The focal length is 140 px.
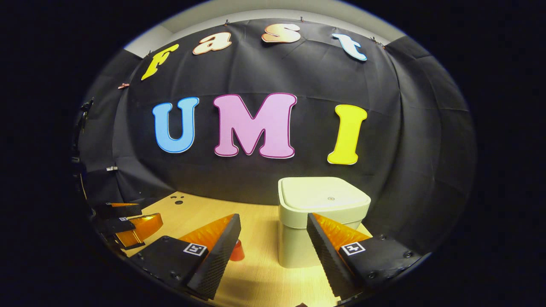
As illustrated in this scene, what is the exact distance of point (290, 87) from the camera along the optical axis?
489mm

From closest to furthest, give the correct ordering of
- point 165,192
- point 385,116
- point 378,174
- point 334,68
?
point 334,68 < point 385,116 < point 378,174 < point 165,192

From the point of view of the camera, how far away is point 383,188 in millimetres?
593

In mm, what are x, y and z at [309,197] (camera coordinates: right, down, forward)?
(76, 94, 267)

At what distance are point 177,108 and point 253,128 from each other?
40.5 cm

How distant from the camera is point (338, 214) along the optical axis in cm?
22.1

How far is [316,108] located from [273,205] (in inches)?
23.64

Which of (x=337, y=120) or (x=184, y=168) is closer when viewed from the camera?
(x=337, y=120)

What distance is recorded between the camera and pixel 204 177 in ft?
2.189

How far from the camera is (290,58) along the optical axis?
1.462 ft

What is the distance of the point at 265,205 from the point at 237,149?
39.5cm

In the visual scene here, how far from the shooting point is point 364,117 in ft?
1.618

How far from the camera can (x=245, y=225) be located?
0.540m

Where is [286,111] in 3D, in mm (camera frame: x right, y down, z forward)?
(52, -208, 519)

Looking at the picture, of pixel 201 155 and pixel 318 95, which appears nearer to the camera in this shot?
pixel 318 95

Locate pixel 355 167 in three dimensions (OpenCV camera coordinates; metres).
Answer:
(0.408, 0.056, 0.586)

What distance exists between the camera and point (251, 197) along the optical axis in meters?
0.704

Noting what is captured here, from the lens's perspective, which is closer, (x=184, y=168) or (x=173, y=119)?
(x=173, y=119)

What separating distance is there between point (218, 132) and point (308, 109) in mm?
395

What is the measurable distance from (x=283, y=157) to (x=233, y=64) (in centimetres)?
52.8

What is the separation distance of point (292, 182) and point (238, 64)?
0.588m

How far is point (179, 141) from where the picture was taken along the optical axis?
0.556 metres

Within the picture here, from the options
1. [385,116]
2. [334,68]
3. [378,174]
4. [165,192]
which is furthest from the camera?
[165,192]
